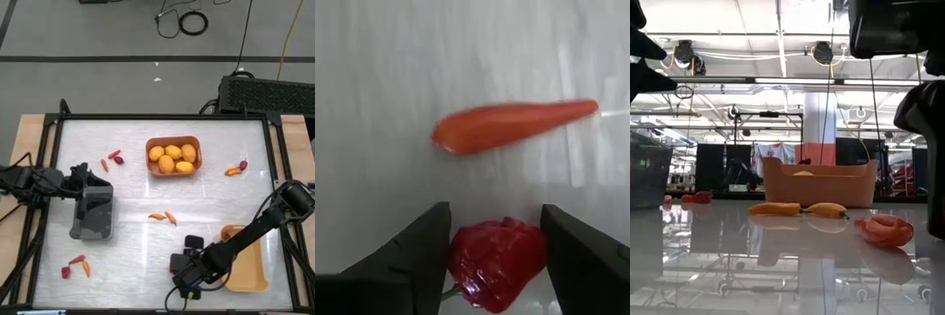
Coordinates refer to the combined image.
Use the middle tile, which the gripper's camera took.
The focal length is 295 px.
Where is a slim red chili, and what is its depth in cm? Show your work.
Position in the image: (510, 125)
Endpoints: (430, 139), (598, 106)
Apparent size = sqrt((598 - 430)^2 + (139 - 106)^2) = 171 px
True size ≈ 6.1 cm
Depth = focal length * true size / apparent size = 295 * 6.1 / 171 = 10.5 cm
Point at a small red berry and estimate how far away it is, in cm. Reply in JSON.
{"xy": [497, 263], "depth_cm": 9.1}
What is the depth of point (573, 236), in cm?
7.9
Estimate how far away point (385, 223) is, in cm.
11.1
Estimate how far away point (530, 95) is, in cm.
10.8
